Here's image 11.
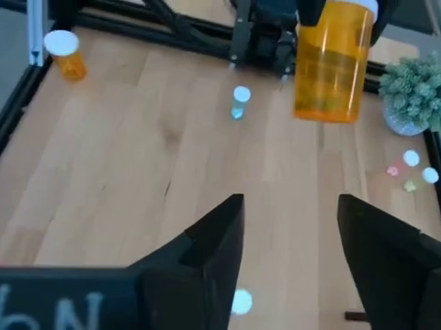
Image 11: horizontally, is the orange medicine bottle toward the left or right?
right

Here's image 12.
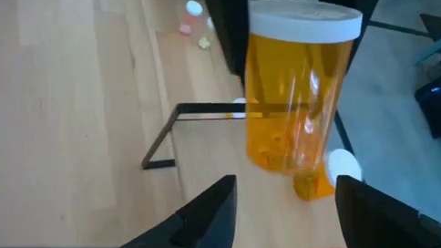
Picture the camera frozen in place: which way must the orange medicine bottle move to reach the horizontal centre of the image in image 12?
left

